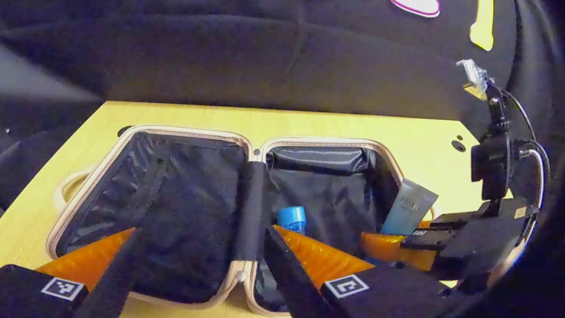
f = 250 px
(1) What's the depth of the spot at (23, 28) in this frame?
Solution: 21.9 centimetres
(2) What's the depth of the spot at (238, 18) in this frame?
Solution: 35.0 centimetres
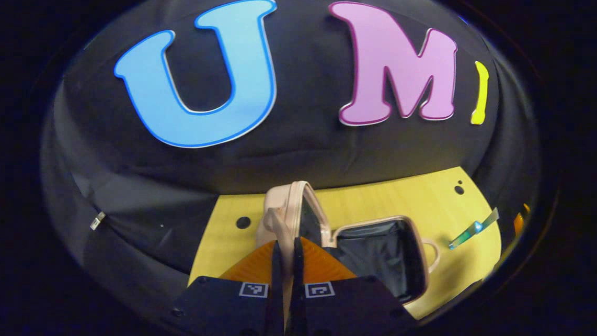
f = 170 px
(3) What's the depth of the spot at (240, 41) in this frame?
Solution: 17.6 centimetres
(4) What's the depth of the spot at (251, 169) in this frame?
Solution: 42.3 centimetres
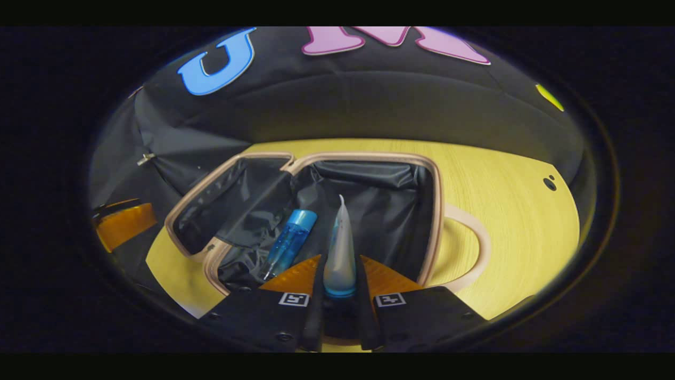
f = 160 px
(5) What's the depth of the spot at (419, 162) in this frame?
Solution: 20.8 centimetres
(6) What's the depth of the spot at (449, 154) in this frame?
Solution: 30.2 centimetres
